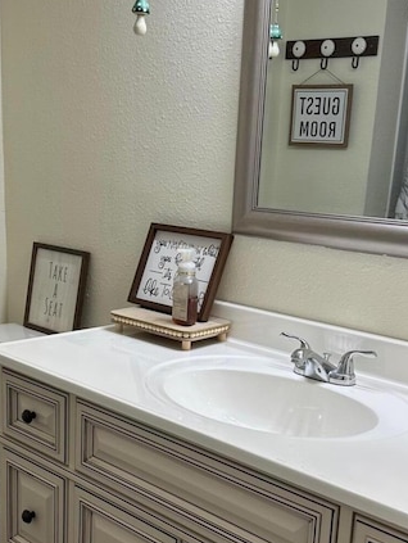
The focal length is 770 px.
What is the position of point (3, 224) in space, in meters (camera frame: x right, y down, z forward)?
(-0.66, -0.16, 2.56)

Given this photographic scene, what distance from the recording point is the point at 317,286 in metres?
1.74

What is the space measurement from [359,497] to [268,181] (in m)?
0.92

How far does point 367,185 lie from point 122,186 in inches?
30.0

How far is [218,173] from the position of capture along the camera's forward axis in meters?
1.91

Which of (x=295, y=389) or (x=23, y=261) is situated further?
(x=23, y=261)

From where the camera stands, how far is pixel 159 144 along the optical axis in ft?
6.67

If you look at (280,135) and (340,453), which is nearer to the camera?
(340,453)

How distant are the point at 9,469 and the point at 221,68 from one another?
3.45 ft

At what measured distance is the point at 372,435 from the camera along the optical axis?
4.21 feet

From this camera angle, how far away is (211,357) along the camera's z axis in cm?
171

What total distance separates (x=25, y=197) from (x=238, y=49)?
943 mm

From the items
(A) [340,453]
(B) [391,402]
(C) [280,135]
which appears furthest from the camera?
(C) [280,135]

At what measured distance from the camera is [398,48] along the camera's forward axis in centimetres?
157

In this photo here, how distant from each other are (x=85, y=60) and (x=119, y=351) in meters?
0.91

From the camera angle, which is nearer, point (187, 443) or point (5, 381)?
point (187, 443)

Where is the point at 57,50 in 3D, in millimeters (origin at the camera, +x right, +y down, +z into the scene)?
(-426, -634, 2287)

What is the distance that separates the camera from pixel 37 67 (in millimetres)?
2359

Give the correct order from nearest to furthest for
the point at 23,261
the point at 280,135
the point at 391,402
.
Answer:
the point at 391,402
the point at 280,135
the point at 23,261

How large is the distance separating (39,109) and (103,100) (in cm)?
31

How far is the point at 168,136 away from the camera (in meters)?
2.01

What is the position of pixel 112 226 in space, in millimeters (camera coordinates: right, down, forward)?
(-259, -125, 2189)

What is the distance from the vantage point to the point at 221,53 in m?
1.87
